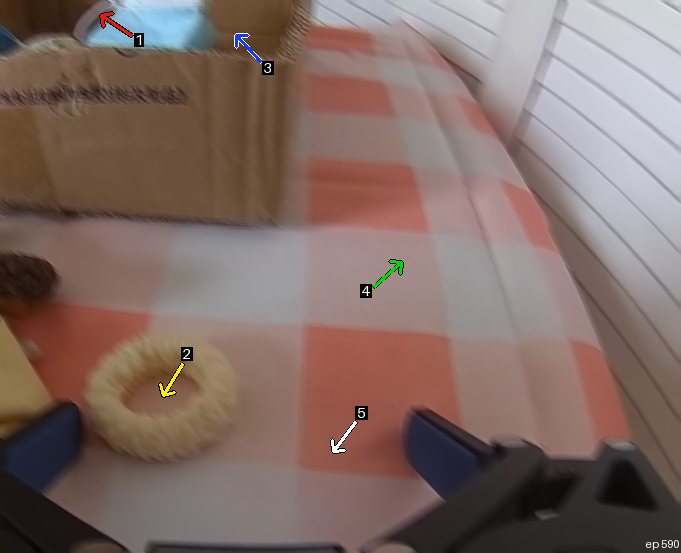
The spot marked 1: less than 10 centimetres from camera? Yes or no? no
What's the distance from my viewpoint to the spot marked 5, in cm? 14.8 centimetres
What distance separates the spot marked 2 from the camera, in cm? 15.1 centimetres
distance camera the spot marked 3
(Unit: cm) 36.0 centimetres
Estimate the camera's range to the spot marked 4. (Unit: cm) 21.2 centimetres
